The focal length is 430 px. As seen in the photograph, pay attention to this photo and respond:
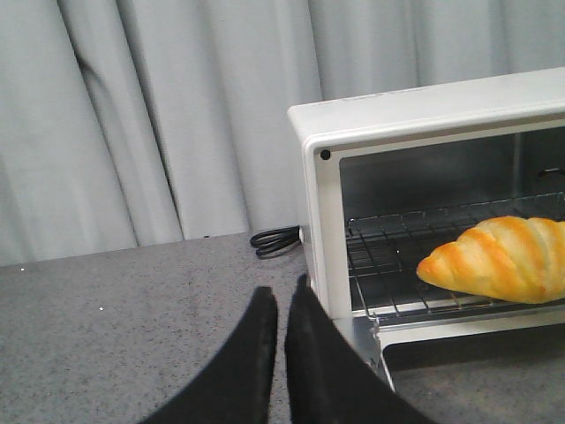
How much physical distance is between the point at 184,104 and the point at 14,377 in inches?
15.34

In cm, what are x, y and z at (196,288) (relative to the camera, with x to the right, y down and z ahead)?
(-11.0, 12.2, 55.1)

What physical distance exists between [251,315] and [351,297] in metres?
0.32

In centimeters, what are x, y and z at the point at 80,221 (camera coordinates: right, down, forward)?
(-31.8, 4.5, 68.4)

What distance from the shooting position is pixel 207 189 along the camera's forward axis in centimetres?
67.4

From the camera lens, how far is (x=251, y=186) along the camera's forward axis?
0.69 m

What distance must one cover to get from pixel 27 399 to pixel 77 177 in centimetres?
34.6

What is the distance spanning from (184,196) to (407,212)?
33.7cm

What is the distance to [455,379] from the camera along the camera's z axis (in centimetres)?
35.1

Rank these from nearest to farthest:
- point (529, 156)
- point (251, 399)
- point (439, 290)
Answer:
point (251, 399), point (439, 290), point (529, 156)

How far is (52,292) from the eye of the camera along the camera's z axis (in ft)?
1.93

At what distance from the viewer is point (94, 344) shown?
1.530ft

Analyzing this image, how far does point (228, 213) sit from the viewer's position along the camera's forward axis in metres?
0.69

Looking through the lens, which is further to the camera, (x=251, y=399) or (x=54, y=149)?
(x=54, y=149)

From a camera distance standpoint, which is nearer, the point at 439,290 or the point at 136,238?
the point at 439,290

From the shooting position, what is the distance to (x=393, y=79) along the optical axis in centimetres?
66.1

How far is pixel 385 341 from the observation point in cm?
34.7

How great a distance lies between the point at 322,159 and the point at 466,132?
10.9cm

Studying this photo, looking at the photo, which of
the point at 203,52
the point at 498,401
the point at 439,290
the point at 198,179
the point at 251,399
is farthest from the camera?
the point at 198,179

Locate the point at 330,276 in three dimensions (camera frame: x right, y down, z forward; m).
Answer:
(0.040, 0.070, 0.361)

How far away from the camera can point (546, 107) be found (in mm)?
318

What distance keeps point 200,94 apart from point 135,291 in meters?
0.29

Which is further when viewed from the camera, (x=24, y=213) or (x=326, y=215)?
(x=24, y=213)
